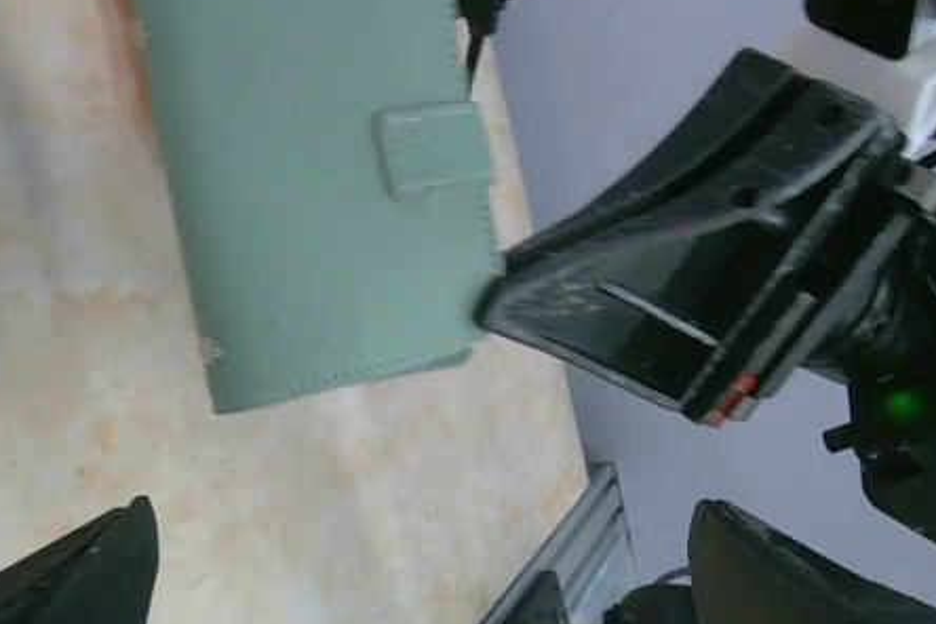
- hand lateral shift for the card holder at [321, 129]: 2 centimeters left.
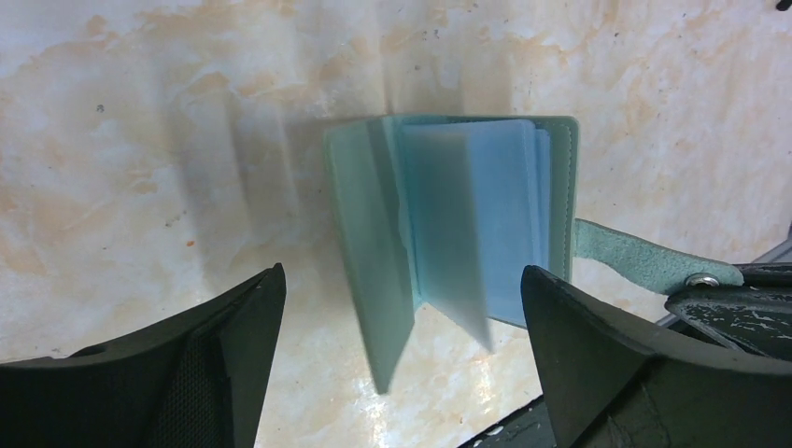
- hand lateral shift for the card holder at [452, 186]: 2 centimeters right.
